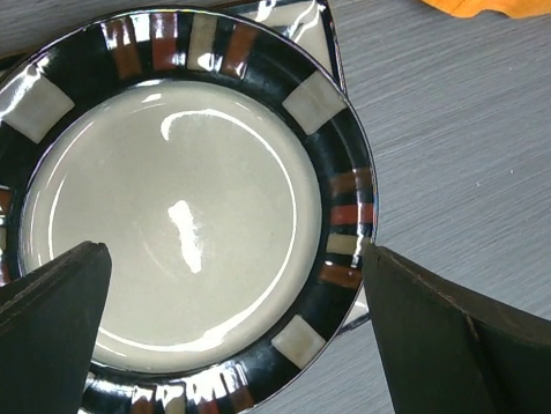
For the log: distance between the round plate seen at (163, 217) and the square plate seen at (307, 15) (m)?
0.13 meters

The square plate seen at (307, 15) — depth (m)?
0.24 meters

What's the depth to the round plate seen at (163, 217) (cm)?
24 centimeters

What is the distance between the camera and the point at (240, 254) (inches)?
10 inches

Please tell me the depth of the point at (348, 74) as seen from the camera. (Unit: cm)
28 centimeters

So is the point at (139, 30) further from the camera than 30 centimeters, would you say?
no

